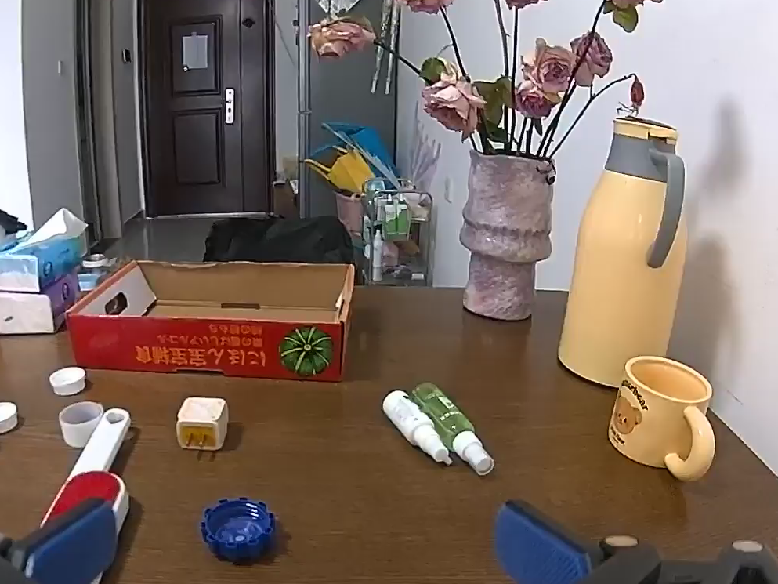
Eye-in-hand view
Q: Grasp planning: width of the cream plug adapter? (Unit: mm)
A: 49 millimetres
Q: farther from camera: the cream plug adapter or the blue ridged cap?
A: the cream plug adapter
